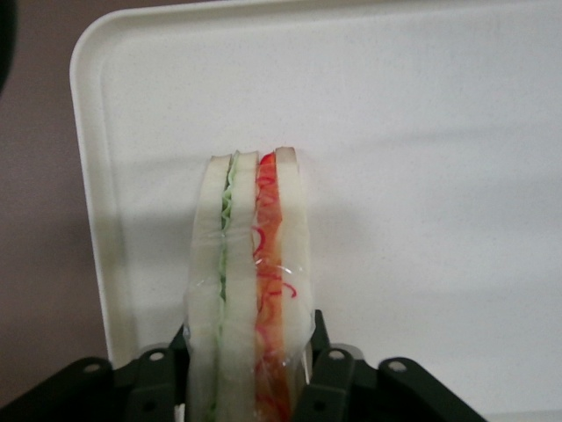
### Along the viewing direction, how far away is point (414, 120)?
19.2 centimetres.

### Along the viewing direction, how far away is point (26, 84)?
19.3 centimetres.

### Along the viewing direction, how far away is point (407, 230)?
19.8 centimetres.

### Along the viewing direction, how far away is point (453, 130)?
19.2 centimetres.

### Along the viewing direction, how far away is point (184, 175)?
19.4 centimetres.

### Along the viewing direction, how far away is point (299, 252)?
14.2 centimetres.

